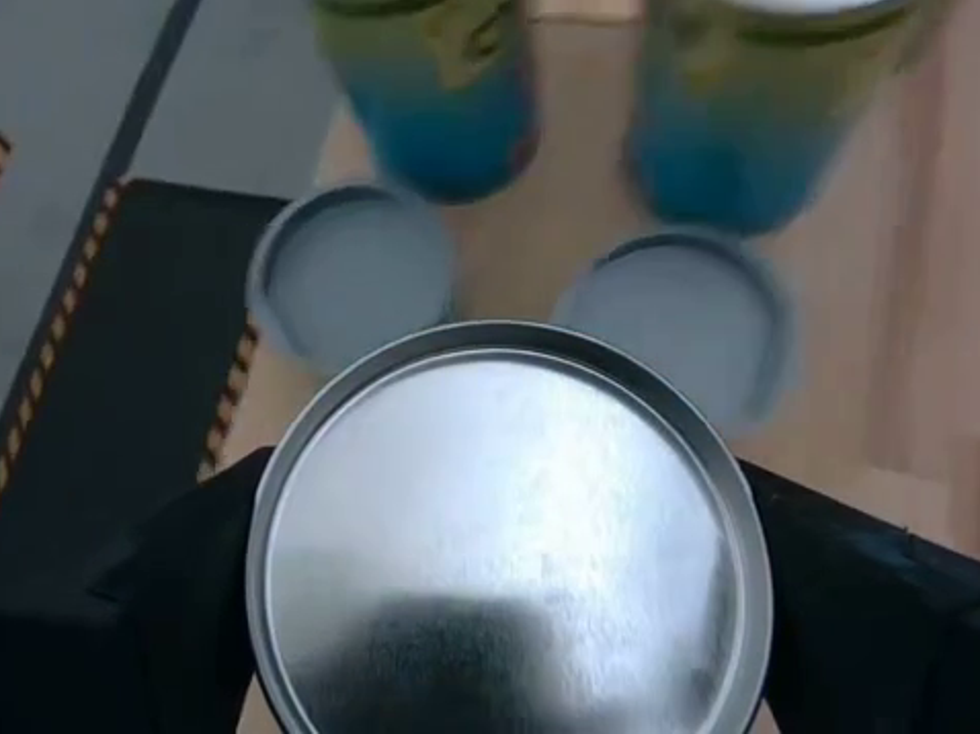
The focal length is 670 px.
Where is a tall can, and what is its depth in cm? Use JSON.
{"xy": [429, 54], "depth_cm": 16.8}
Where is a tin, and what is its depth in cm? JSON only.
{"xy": [507, 573], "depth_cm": 9.1}
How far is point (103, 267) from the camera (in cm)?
140.0
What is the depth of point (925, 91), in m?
0.371
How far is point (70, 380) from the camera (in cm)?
134.1
